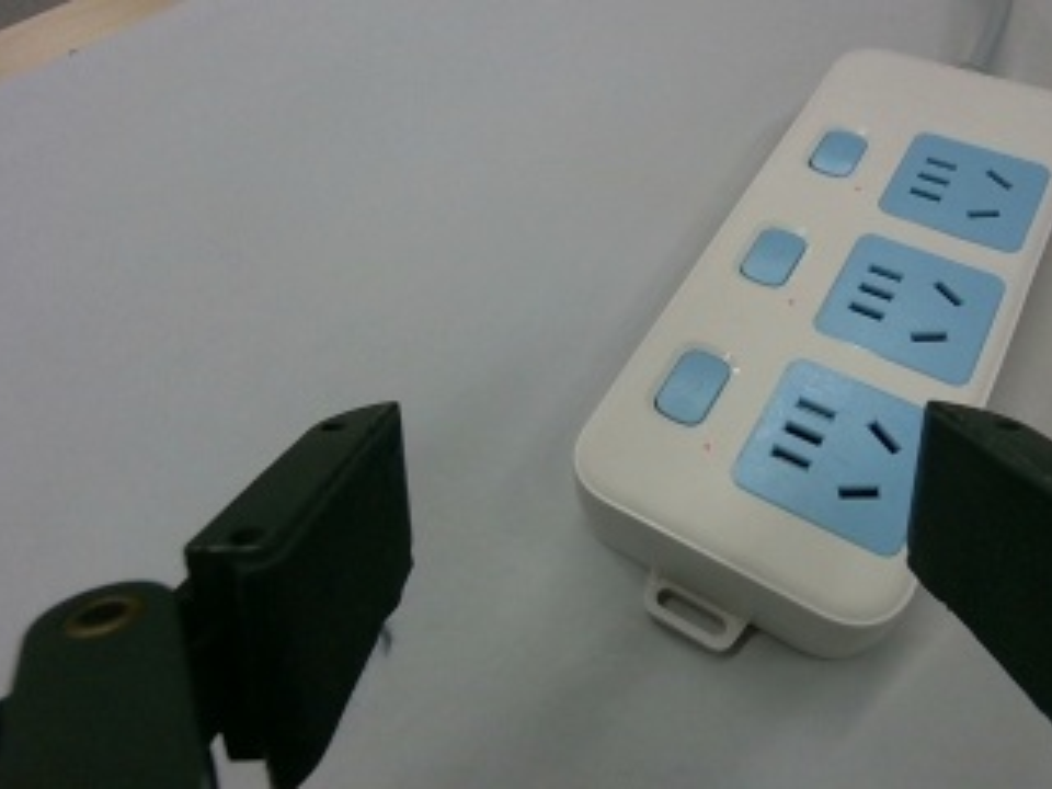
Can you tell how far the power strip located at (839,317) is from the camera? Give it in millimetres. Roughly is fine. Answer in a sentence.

Looking through the camera, the power strip located at (839,317) is about 163mm away.

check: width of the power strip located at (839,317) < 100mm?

yep

